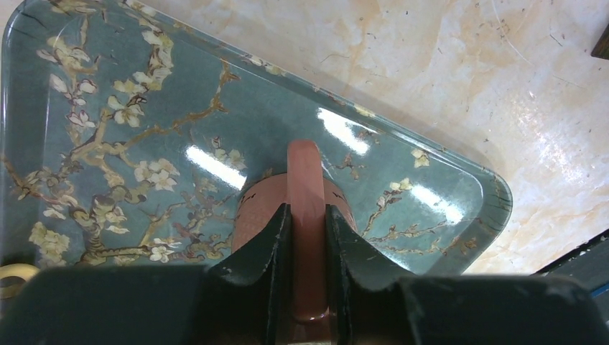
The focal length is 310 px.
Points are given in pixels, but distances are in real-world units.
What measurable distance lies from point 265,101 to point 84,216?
14.6 cm

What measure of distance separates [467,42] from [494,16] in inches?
0.71

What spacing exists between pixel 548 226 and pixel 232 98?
26.5cm

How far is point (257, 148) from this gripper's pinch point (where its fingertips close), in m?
0.062

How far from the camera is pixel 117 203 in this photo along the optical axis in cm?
20.2

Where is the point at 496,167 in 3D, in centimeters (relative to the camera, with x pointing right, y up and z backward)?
(13.2, 0.3, -21.7)

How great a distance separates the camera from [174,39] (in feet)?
0.508

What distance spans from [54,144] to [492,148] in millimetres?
274

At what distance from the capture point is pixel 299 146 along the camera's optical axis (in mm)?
145

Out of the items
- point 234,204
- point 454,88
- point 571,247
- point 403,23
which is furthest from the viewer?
point 571,247

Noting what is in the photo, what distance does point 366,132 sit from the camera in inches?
7.51

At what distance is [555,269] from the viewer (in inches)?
10.95

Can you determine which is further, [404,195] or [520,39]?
[404,195]

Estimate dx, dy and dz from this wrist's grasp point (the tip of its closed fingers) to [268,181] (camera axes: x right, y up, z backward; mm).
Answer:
(-25, 14, -41)

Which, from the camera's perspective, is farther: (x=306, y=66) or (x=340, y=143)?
(x=340, y=143)

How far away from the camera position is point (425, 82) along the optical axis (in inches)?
7.15

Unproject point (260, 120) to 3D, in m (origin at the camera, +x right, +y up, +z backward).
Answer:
(-0.029, 0.030, -0.181)

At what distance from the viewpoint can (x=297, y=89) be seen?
6.74 inches

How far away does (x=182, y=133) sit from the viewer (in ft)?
0.594

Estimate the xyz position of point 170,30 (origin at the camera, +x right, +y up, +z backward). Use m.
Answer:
(-0.066, 0.067, -0.146)

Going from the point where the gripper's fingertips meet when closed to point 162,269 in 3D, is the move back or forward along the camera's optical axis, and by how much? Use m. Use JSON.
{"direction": "back", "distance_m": 0.115}

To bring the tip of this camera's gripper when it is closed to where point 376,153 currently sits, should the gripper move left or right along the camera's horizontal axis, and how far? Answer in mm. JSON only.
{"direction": "right", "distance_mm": 43}

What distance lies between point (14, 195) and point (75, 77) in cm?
8.4

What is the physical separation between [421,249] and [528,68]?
0.145 meters

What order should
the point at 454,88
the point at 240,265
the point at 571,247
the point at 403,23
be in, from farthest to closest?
the point at 571,247 → the point at 454,88 → the point at 403,23 → the point at 240,265

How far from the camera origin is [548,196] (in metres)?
0.235

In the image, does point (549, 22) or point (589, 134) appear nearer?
point (549, 22)
